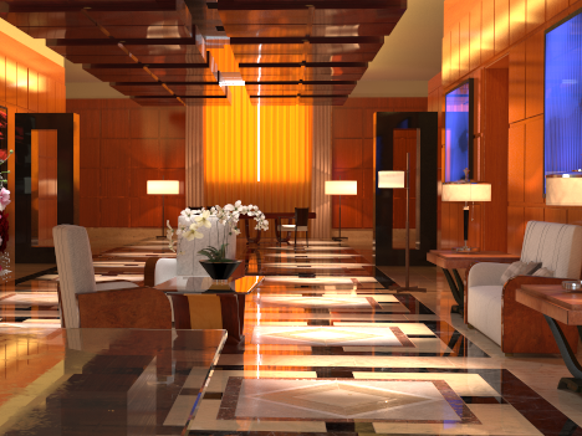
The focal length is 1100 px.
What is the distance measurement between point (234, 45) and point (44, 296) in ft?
17.0

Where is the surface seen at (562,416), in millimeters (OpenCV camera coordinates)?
(1407, 1036, 5870)

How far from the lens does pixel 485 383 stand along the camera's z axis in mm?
6876

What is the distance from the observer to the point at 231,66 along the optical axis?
25828mm

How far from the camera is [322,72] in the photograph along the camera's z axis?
19280mm

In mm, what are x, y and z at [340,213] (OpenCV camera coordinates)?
(1267, -130, 28988)

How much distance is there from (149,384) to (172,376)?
0.36 ft

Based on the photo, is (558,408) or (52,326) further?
(52,326)

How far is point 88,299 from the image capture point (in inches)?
250

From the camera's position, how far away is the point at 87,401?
7.03 ft

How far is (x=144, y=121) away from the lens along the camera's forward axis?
29.5m

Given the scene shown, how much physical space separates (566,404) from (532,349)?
67.0 inches

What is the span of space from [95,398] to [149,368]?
0.39 metres

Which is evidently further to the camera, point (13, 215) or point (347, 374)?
point (13, 215)

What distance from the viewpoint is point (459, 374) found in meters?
7.19

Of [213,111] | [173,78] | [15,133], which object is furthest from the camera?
[213,111]

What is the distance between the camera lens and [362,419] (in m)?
5.71

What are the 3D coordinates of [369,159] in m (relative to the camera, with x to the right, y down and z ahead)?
(2.08, -1.55, 29.51)

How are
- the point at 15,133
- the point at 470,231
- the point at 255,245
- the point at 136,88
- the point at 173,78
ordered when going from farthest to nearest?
the point at 255,245
the point at 136,88
the point at 173,78
the point at 15,133
the point at 470,231

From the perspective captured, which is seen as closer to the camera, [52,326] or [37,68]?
[52,326]

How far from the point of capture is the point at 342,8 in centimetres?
1270

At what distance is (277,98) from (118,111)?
6.63 metres

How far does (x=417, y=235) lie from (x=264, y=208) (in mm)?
11554
